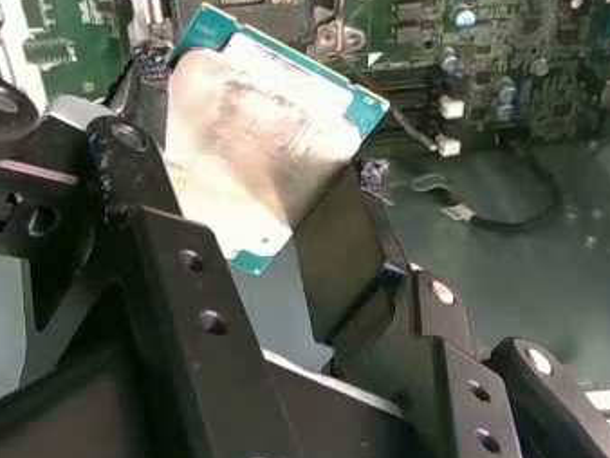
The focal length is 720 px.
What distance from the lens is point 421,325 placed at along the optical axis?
0.112 meters

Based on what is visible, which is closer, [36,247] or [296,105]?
[36,247]

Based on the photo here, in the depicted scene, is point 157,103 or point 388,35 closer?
point 157,103

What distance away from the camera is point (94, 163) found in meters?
0.102

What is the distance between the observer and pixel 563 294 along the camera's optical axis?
284 mm

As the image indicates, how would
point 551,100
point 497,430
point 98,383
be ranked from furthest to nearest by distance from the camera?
point 551,100, point 497,430, point 98,383

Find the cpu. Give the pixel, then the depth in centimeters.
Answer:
(266, 145), 14.2 centimeters

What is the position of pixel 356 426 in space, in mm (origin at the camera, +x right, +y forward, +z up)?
(6, 88, -23)

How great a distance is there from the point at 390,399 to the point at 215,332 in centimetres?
3.3

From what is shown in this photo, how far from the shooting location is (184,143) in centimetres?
14.3

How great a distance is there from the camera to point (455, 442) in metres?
0.086

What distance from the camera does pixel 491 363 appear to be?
0.389 ft

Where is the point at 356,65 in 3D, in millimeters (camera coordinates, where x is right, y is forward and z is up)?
(22, 319, 72)

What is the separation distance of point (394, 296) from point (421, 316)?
0.011 m

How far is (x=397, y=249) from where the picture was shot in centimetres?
13.3

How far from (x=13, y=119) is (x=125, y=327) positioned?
3.6 centimetres

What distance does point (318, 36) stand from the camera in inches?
11.87
